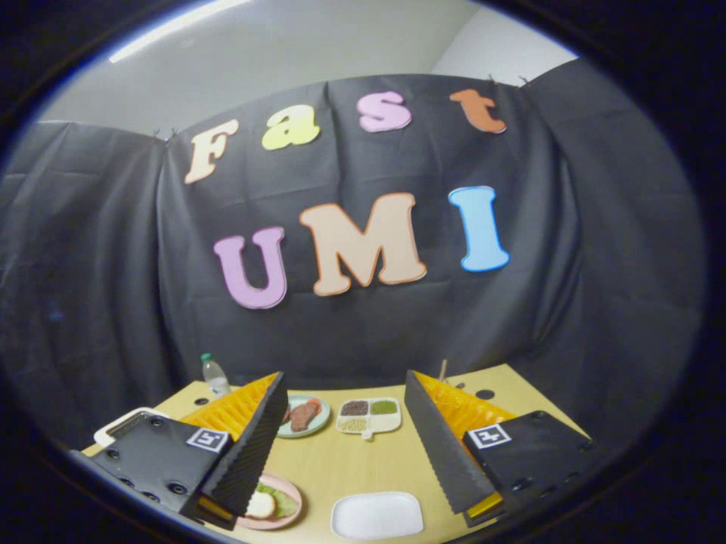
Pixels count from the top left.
Of the pale wooden table at (x=345, y=465) and the divided dish at (x=370, y=415), the shallower in depth is the pale wooden table.
The camera sees point (x=414, y=137) at a depth of 741 mm.
The distance separating the pale wooden table at (x=345, y=465) and the divided dish at (x=370, y=415) is roughly 186 mm.
